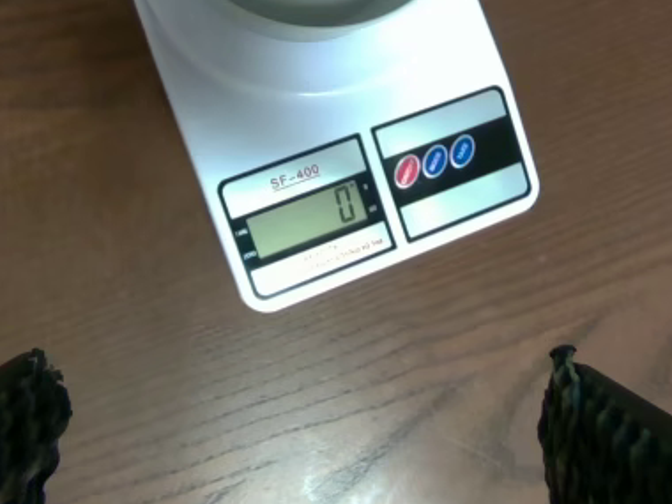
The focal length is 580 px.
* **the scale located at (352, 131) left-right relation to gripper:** right
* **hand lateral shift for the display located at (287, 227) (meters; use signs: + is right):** -0.009
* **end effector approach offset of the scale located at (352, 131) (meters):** 0.173
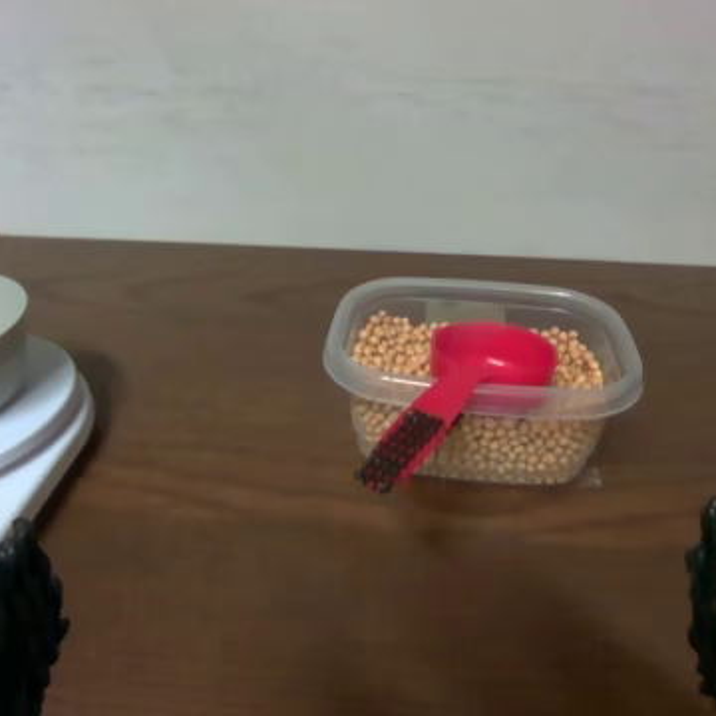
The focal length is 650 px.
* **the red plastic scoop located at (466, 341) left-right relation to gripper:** right
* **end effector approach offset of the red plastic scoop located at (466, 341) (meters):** 0.245
